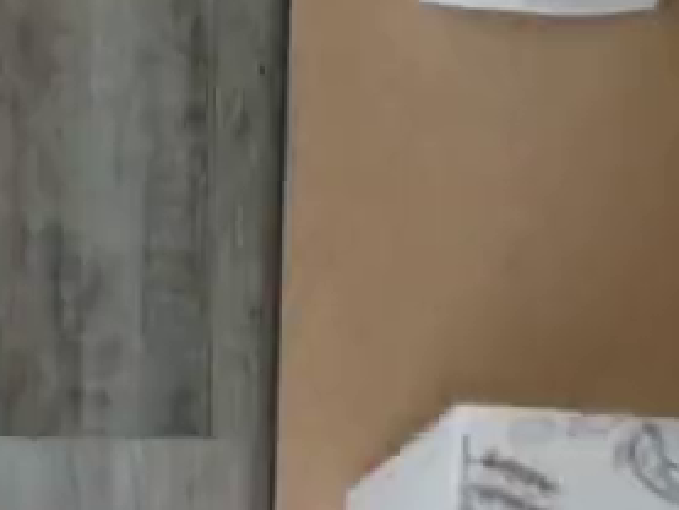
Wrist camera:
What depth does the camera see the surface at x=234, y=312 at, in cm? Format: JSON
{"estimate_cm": 42.8}
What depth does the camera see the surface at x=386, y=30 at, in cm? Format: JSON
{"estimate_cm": 37.2}
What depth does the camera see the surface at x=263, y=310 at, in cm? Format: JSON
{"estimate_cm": 42.9}
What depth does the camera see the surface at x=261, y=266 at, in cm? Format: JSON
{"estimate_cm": 43.2}
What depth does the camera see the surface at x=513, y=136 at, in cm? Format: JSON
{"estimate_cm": 36.8}
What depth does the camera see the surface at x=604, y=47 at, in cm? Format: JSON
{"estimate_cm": 37.4}
